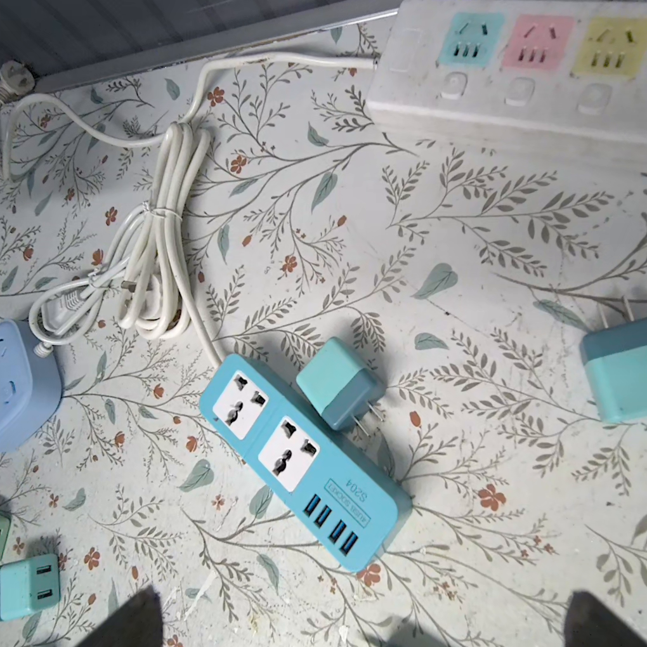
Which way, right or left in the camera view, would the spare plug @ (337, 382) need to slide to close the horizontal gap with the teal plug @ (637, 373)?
right
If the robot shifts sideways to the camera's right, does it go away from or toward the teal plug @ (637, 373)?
toward
